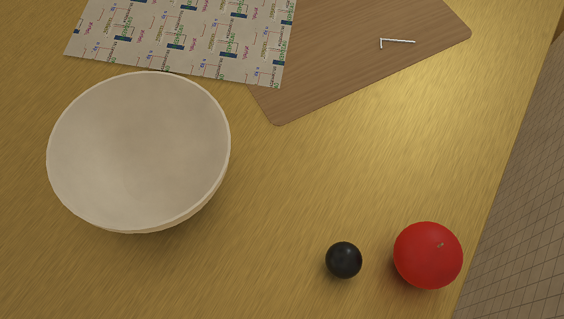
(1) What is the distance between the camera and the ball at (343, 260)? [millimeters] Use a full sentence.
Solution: The distance from the camera to the ball at (343, 260) is 457 millimeters.
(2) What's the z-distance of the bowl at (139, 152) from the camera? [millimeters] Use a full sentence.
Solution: Looking through the camera, the bowl at (139, 152) is about 539 millimeters away.
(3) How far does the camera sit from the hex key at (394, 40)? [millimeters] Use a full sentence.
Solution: The scene depth at the hex key at (394, 40) is 638 millimeters.
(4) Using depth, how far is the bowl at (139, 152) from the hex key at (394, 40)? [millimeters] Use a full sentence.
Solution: In the real scene, the bowl at (139, 152) and the hex key at (394, 40) are separated by 384 millimeters, point to point.
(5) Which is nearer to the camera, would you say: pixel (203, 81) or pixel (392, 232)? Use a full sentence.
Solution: For pixel (203, 81) versus pixel (392, 232), closer to the camera is pixel (392, 232).
